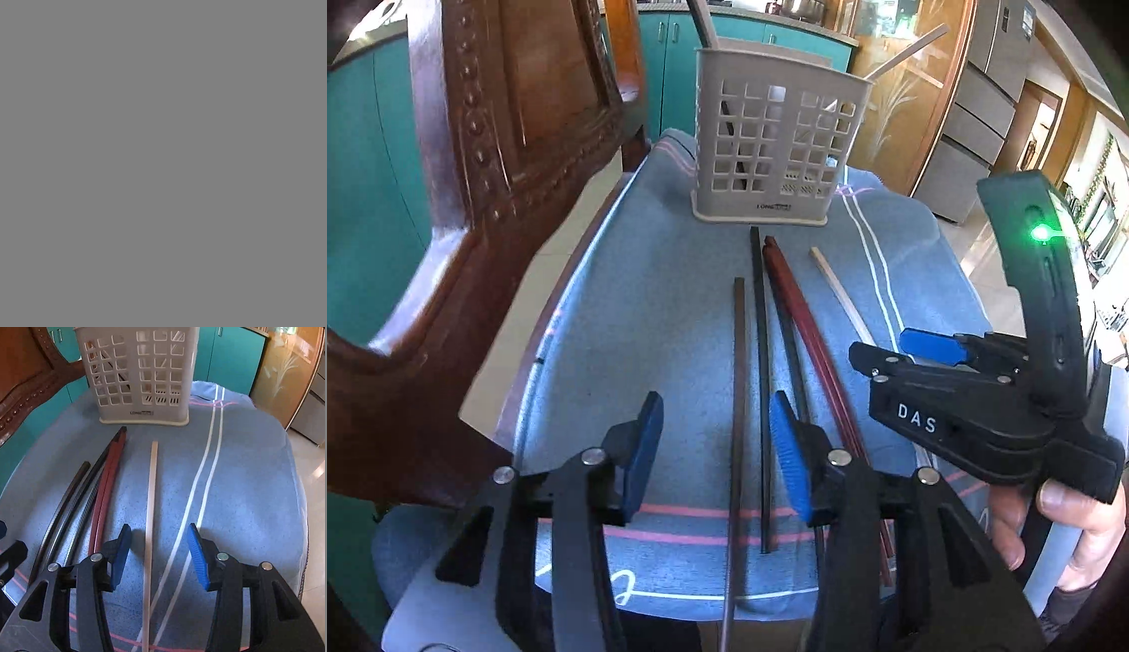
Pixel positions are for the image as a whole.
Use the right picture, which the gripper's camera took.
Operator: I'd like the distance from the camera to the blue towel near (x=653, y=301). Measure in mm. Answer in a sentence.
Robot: From where the picture was taken, the blue towel near (x=653, y=301) is about 200 mm away.
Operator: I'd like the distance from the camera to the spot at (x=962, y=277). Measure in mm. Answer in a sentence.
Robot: From where the picture was taken, the spot at (x=962, y=277) is about 260 mm away.
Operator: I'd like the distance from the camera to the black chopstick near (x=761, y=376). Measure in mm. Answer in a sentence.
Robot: From where the picture was taken, the black chopstick near (x=761, y=376) is about 174 mm away.
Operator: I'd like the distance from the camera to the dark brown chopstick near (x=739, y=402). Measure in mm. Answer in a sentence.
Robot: From where the picture was taken, the dark brown chopstick near (x=739, y=402) is about 163 mm away.
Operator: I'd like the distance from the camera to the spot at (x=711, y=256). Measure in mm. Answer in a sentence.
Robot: From where the picture was taken, the spot at (x=711, y=256) is about 237 mm away.
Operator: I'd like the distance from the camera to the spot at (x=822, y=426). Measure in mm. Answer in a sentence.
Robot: From where the picture was taken, the spot at (x=822, y=426) is about 158 mm away.
